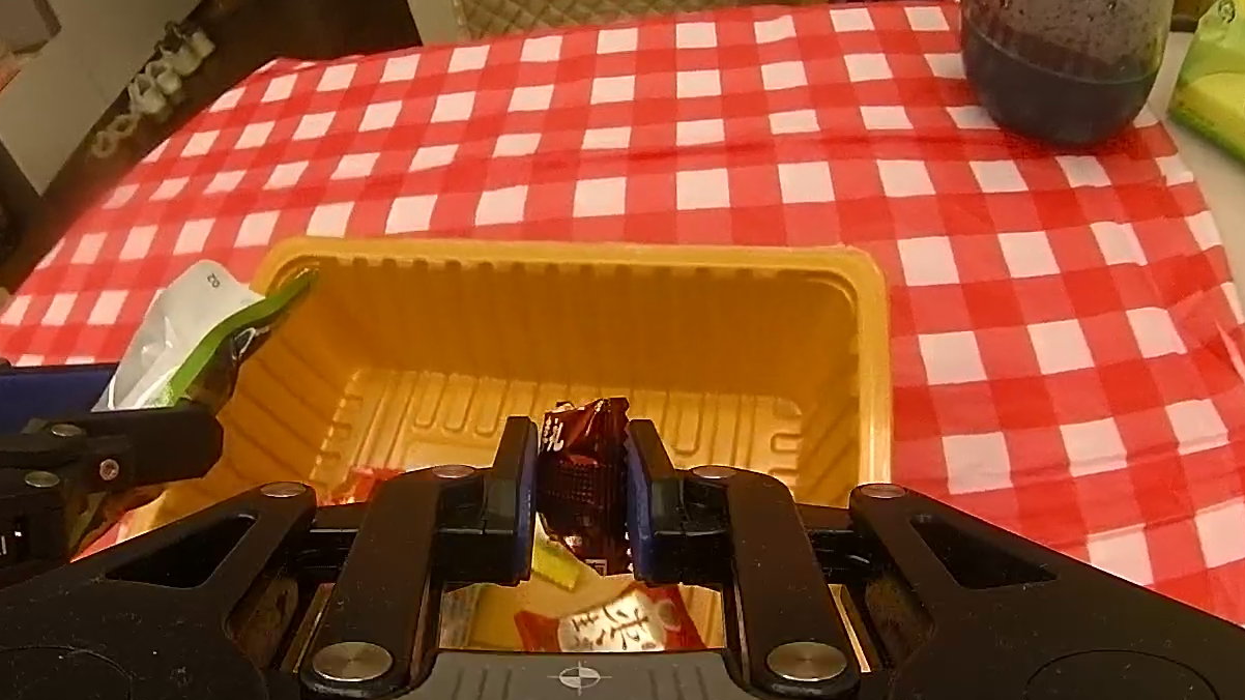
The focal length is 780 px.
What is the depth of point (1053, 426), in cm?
27.6
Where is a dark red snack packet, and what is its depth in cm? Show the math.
Position in the image: (582, 440)
Opposite edges: (581, 406), (582, 559)
Apparent size = √((582 − 581)² + (559 − 406)²) = 153 px
True size ≈ 2.6 cm
Distance = focal length × true size / apparent size = 780 × 2.6 / 153 = 13.3 cm
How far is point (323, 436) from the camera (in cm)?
34.6
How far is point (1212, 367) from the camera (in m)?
0.263
